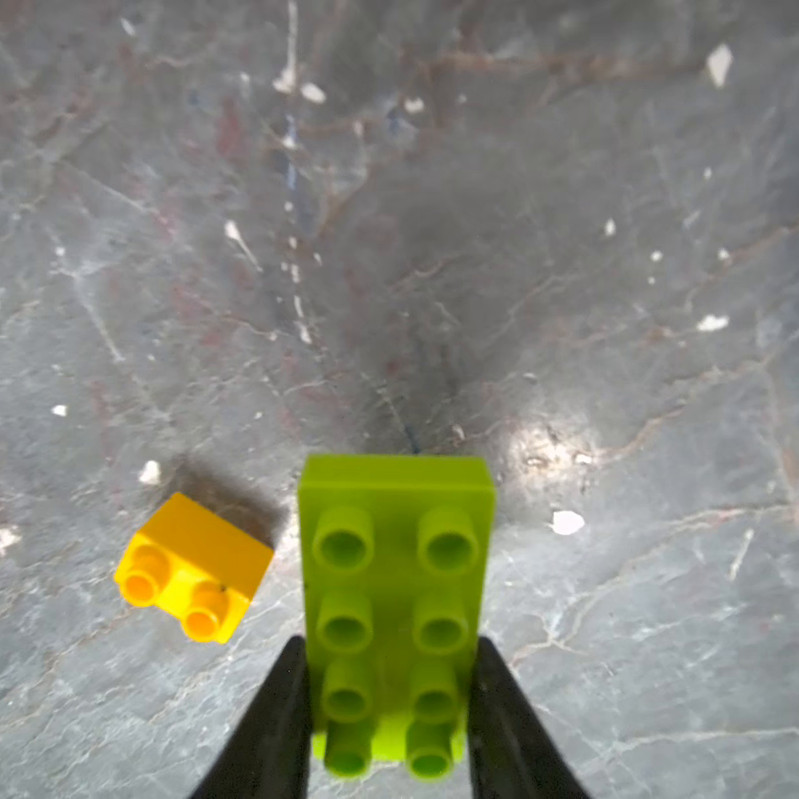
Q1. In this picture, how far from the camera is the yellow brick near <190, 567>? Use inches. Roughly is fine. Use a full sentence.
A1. Seen from the camera, the yellow brick near <190, 567> lies at a depth of 4 inches.

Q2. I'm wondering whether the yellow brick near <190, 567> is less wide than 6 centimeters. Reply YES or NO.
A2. YES.

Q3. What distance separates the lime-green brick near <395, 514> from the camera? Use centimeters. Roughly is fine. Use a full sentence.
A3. In this image, the depth of the lime-green brick near <395, 514> is roughly 7 centimeters.

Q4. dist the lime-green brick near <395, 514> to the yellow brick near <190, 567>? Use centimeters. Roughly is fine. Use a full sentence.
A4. The distance from the lime-green brick near <395, 514> to the yellow brick near <190, 567> is 6 centimeters.

